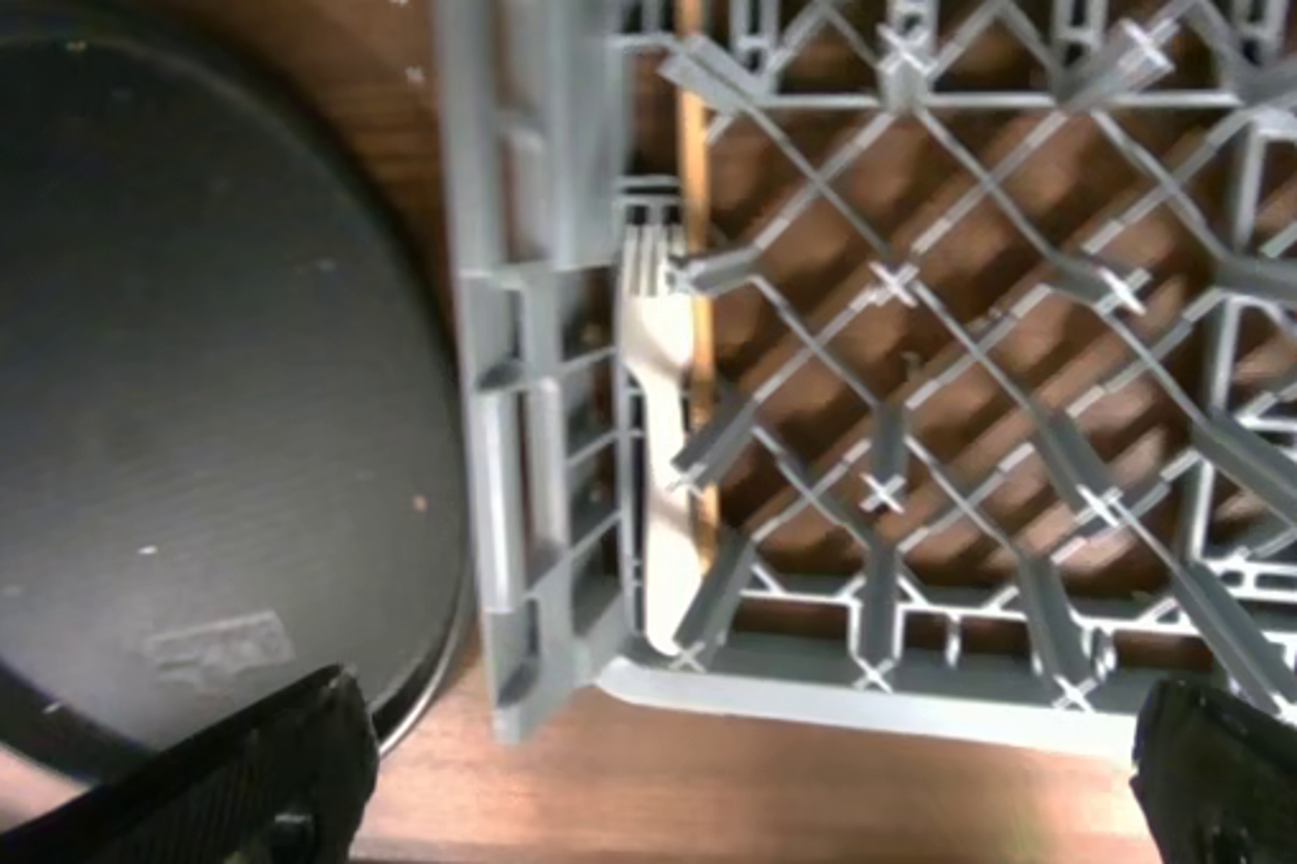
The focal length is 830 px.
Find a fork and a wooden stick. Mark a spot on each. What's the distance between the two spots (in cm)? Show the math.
Fork: at (653, 309), depth ≈ 28.4 cm
Wooden stick: at (689, 197), depth ≈ 27.7 cm
Difference across the image ≈ 3.9 cm
Depth difference = 28.4 − 27.7 = 0.7 cm
Straight-line distance = √(difference across the image² + depth difference²) = √(3.9² + 0.7²) = 4.0 cm
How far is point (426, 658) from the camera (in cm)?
36.3
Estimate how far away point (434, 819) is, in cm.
39.3
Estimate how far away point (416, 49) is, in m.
0.30
